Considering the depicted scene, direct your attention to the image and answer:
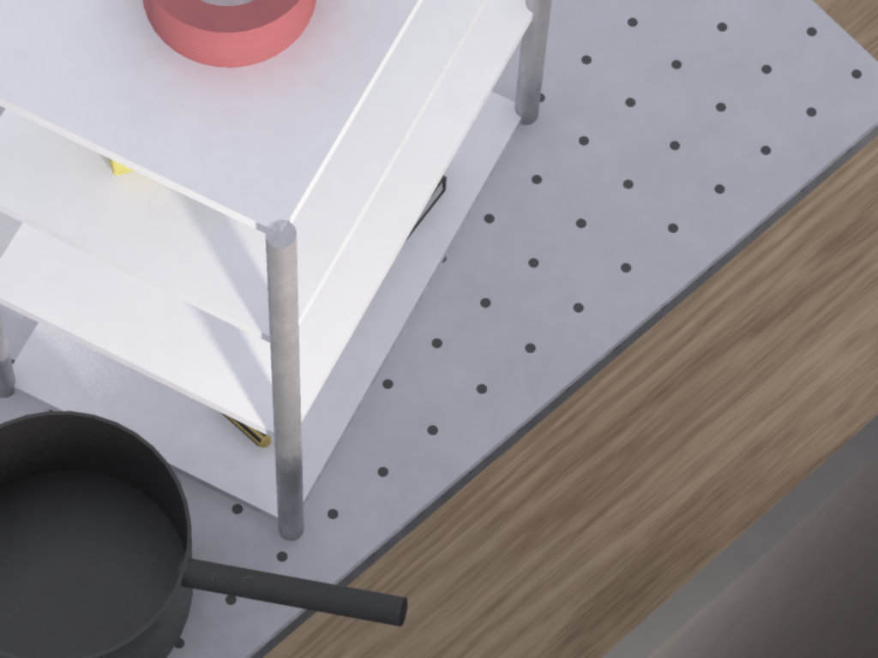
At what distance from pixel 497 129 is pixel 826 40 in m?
0.289

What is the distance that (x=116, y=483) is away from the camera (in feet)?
9.049

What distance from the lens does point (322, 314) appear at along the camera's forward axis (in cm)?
261.4

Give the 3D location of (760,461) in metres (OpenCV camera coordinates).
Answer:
(0.333, 0.137, 3.661)

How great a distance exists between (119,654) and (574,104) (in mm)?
624

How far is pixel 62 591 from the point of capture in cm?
272.2

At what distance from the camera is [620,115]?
2.900m

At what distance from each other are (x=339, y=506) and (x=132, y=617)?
0.604 feet

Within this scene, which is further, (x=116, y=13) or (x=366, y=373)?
(x=366, y=373)

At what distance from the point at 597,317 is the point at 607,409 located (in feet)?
2.812

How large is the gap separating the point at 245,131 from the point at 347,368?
54.9 centimetres

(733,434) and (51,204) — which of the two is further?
(733,434)

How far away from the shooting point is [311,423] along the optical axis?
2774 mm

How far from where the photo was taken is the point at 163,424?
2.771 meters

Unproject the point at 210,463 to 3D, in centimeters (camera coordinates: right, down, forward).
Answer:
(-17.8, 10.5, 275.9)

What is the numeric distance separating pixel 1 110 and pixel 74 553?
1.284 ft

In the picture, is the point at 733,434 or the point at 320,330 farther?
the point at 733,434

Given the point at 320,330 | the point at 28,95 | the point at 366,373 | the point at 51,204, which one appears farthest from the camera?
the point at 366,373

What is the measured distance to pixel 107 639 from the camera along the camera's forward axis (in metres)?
2.708

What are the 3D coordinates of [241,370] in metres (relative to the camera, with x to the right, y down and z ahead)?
(-0.145, 0.031, 2.595)

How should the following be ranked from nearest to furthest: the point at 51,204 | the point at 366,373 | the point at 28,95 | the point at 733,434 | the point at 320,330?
1. the point at 28,95
2. the point at 51,204
3. the point at 320,330
4. the point at 366,373
5. the point at 733,434

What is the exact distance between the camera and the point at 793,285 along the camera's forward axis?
374.0 centimetres

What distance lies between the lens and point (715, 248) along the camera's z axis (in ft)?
9.368
